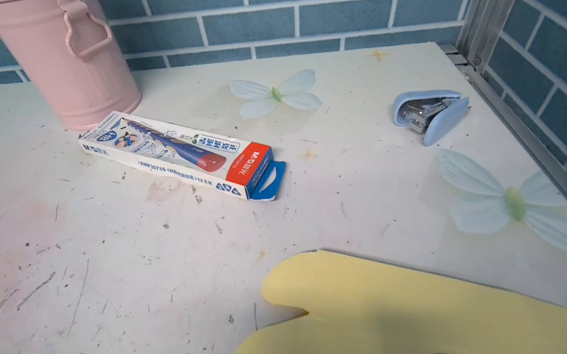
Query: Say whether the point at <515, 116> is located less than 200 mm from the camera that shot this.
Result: No.
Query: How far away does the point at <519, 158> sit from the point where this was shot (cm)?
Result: 24.6 cm from the camera.
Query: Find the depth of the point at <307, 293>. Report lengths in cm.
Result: Estimated at 17.5 cm.
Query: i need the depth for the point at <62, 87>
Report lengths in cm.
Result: The camera is 29.2 cm from the point at <62, 87>.
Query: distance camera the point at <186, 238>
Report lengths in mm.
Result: 214 mm or so.
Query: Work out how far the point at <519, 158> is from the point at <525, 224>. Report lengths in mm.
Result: approx 69 mm
